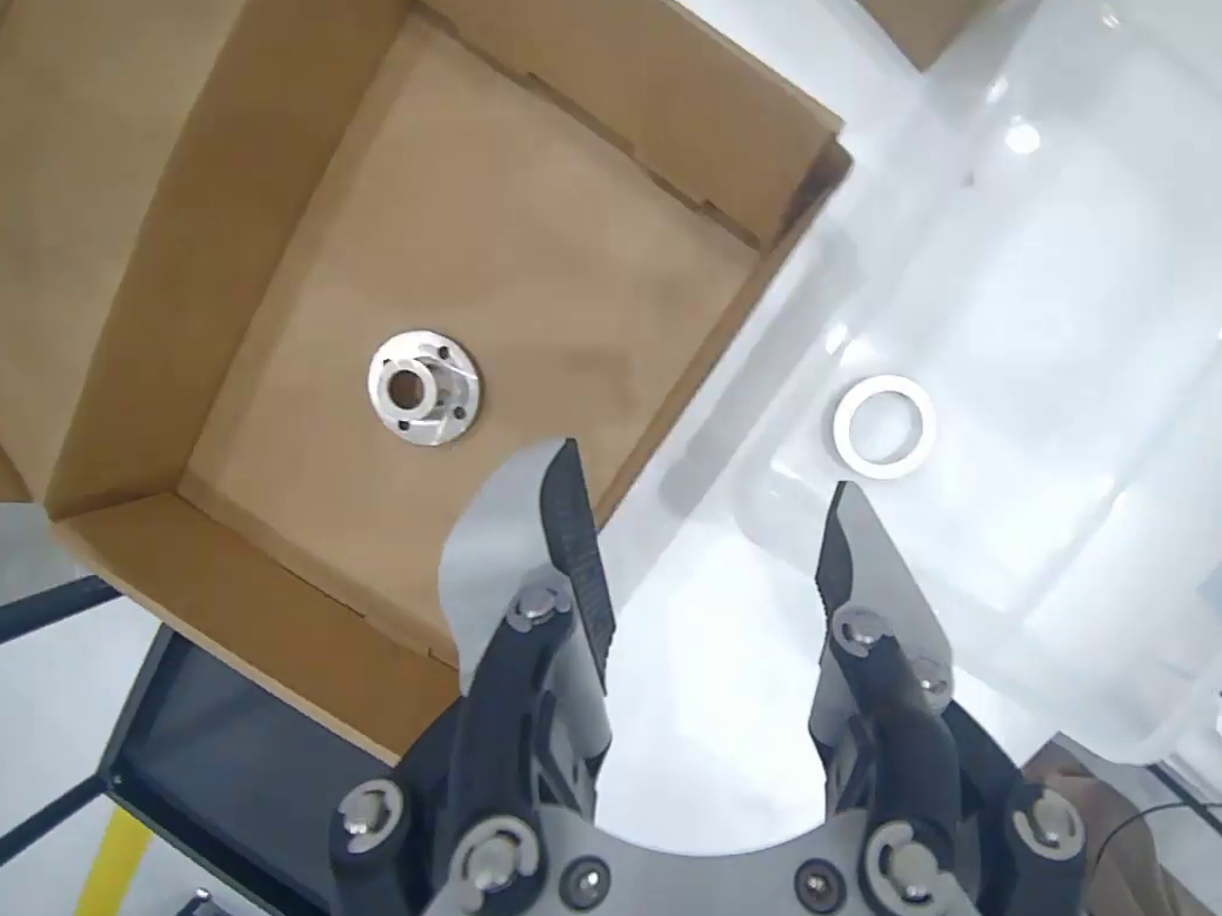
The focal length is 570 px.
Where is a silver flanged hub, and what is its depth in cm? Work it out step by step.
Location: (426, 385)
Edges: (424, 331), (424, 445)
Apparent span = 445 - 331 = 114 px
Actual span ≈ 5.6 cm
Depth = focal length × actual span / apparent span = 570 × 5.6 / 114 = 28.0 cm
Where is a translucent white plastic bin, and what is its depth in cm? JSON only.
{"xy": [1168, 311], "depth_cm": 26.5}
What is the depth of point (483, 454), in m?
0.292
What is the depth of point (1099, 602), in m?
0.296
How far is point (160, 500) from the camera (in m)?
0.289
